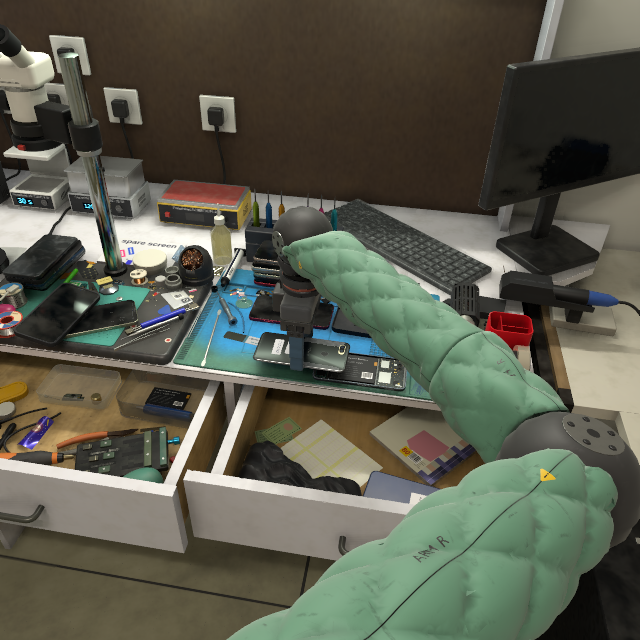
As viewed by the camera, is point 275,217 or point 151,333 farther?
point 275,217

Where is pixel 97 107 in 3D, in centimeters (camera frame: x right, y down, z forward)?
(-55.1, -52.6, 147.3)

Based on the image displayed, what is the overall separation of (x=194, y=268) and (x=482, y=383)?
0.738m

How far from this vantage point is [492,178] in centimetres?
112.8

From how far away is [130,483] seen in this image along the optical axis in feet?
2.786

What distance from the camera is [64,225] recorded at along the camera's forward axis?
1.388 meters

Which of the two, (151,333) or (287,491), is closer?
(287,491)

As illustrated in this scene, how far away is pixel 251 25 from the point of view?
129.9cm

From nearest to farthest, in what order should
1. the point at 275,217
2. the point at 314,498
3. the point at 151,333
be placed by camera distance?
1. the point at 314,498
2. the point at 151,333
3. the point at 275,217

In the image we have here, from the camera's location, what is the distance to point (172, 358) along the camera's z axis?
1027 millimetres

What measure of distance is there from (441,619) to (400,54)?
1226 millimetres

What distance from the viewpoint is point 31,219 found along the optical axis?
1407 millimetres

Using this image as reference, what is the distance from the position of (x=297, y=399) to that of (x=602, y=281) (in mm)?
764

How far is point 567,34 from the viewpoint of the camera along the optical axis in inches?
48.50

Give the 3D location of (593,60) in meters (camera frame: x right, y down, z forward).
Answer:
(0.493, -0.468, 1.073)

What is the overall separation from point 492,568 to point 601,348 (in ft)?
3.140

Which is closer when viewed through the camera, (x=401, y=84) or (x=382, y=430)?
(x=382, y=430)

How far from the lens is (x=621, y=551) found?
1047 mm

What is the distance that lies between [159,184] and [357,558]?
54.95 inches

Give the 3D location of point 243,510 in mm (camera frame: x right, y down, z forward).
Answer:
(-113, 281, 878)

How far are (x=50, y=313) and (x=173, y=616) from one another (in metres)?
0.831

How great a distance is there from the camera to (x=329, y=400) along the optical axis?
3.753ft

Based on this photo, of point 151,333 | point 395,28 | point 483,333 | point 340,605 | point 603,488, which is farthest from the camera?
point 395,28
